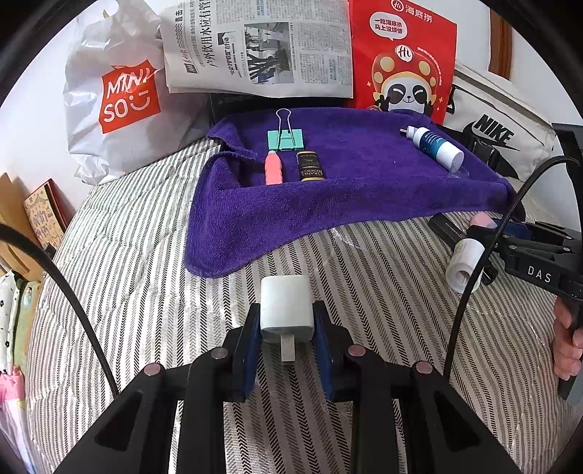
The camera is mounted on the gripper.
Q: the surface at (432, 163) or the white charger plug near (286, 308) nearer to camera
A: the white charger plug near (286, 308)
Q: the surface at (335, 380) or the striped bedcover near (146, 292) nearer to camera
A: the surface at (335, 380)
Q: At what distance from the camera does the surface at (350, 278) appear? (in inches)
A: about 6 inches
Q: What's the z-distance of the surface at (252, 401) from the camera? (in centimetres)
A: about 9 centimetres
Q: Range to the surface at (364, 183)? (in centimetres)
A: about 15 centimetres
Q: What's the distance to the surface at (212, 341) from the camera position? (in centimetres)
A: about 12 centimetres
